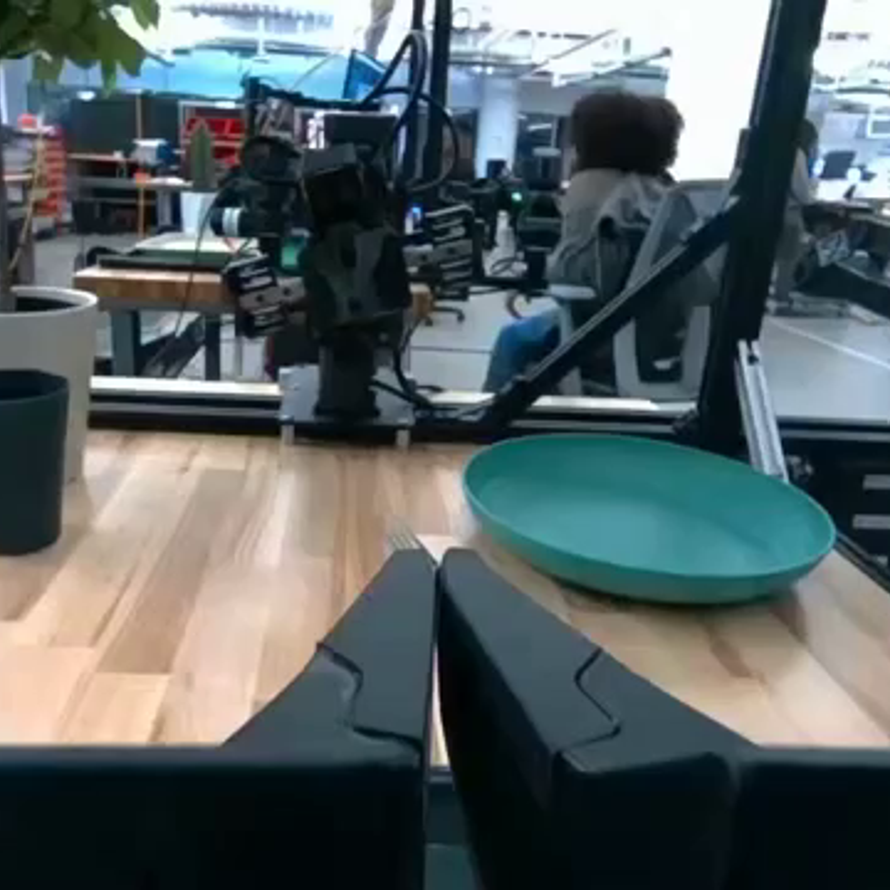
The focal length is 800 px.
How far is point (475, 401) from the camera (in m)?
0.793
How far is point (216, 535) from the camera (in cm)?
55.8
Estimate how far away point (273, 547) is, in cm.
54.2
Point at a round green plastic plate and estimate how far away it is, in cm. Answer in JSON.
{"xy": [639, 517], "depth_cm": 62.2}
